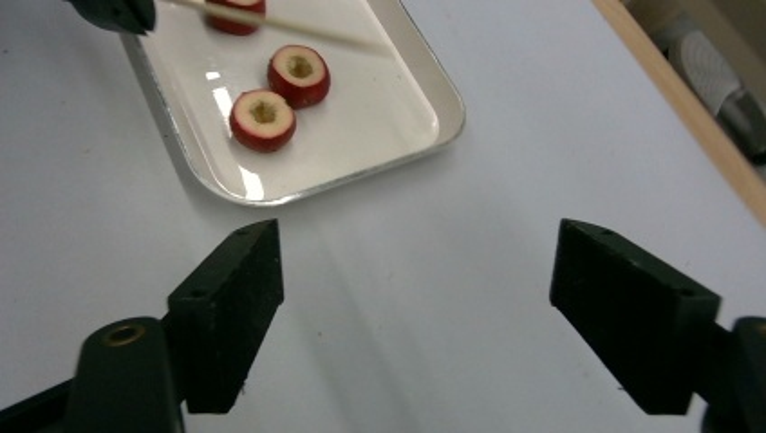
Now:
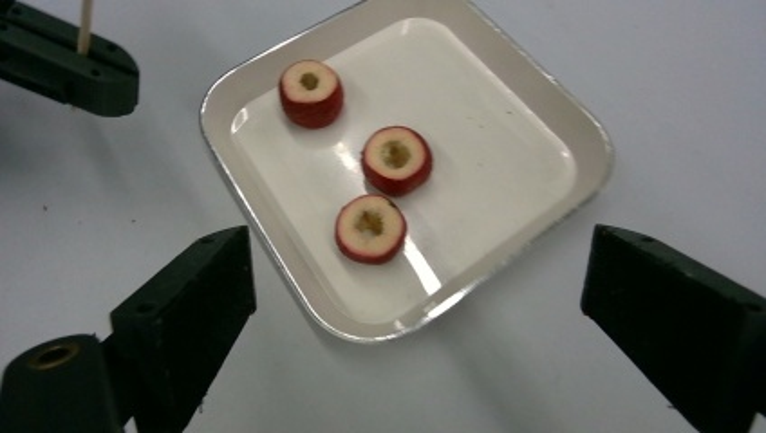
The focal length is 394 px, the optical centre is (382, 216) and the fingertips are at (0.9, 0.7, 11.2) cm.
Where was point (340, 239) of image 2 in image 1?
[234, 115]
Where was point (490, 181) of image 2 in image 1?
[371, 120]
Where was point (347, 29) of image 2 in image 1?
out of view
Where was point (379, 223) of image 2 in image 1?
[272, 114]
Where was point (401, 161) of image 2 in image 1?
[303, 74]
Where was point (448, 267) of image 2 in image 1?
[321, 174]
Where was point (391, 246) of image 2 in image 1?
[278, 133]
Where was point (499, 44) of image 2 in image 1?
[402, 20]
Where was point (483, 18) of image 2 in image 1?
out of view
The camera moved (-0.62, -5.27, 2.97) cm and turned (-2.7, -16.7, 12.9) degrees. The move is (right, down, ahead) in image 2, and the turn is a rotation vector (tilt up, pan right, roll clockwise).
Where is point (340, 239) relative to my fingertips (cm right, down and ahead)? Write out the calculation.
Match in image 1: (234, 115)
Lens distortion: small
Without the rotation = (234, 115) rotated by (2.7, 16.7, -12.9) degrees = (334, 124)
Disparity in y = 124 − 239 = -115 px
Pixels from centre = 124 − 216 = -92 px
Depth = (focal length × move down − pixels from centre × move ahead) / disparity = (394 × (-5.27) − (-92) × 2.97) / (-115) = (-2076.38 − (-273.24)) / (-115) = -1803.14 / (-115) = 15.7 cm
Right of the camera = (x − centre x) × depth / focal length = (340 − 382) × 15.7 / 394 = -1.7 cm
Down from the camera = (y − centre y) × depth / focal length = (239 − 216) × 15.7 / 394 = 0.9 cm
Offset = (right, down, depth) − fingertips = (-1.7, 0.9, 15.7) − (0.9, 0.7, 11.2) = (-2.6, 0.2, 4.5) cm
If I closed now, would that point be between the fingertips? no
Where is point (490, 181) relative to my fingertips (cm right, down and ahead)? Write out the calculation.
Match in image 1: (371, 120)
Lens distortion: small
Without the rotation = (371, 120) rotated by (2.7, 16.7, -12.9) degrees = (463, 89)
Disparity in y = 89 − 181 = -92 px
Pixels from centre = 89 − 216 = -127 px
Depth = (focal length × move down − pixels from centre × move ahead) / disparity = (394 × (-5.27) − (-127) × 2.97) / (-92) = (-2076.38 − (-377.19)) / (-92) = -1699.19 / (-92) = 18.5 cm
Right of the camera = (x − centre x) × depth / focal length = (490 − 382) × 18.5 / 394 = 5.1 cm
Down from the camera = (y − centre y) × depth / focal length = (181 − 216) × 18.5 / 394 = -1.6 cm
Offset = (right, down, depth) − fingertips = (5.1, -1.6, 18.5) − (0.9, 0.7, 11.2) = (4.2, -2.3, 7.3) cm
If I closed now, would that point be between the fingertips? no
